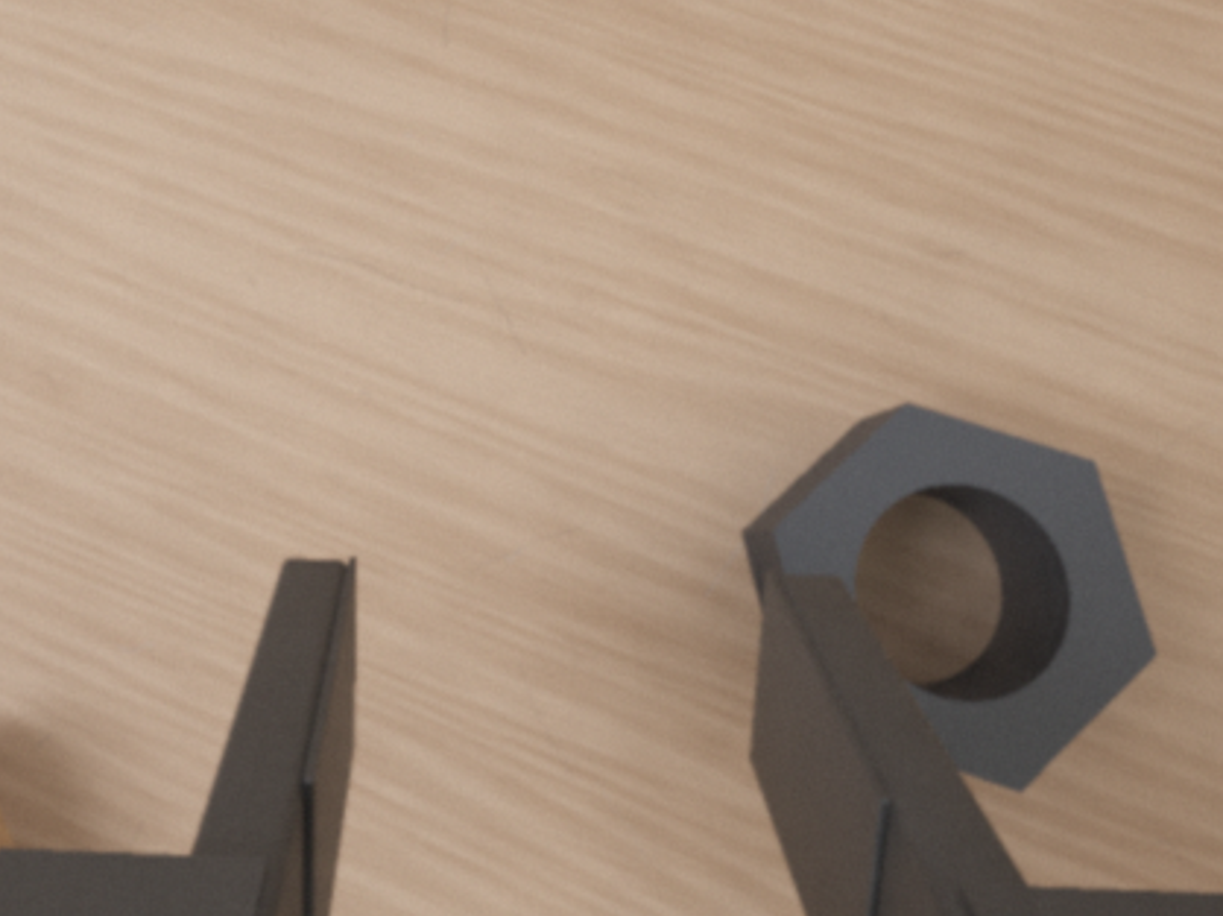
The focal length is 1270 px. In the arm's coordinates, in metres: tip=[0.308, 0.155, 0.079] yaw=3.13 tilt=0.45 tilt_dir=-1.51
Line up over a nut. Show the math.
Nut: at (1040, 560)
Spot straight below the gripper: (539, 628)
Gap right in the image ≈ 0.059 m
Gap up in the image ≈ 0.011 m
Image right, in the arm's axes = (cos(yaw), sin(yaw)) = (cos(3.13), sin(3.13)) = (-1.000, 0.012)
Image up, in the arm's axes = (-sin(yaw), cos(yaw)) = (-0.012, -1.000)
Move = gap right × image right + gap up × image up = 0.059 × (-1.000, 0.012) + 0.011 × (-0.012, -1.000) = (-0.059, -0.010) m
Target = tip + move = (0.308, 0.155) + (-0.059, -0.010) = (0.249, 0.145) m
Length of the move = √((-0.059)² + (-0.010)²) = 0.060 m
Lined up to begin with (within 0.02 m)? 0.060 ≥ 0.02, so no
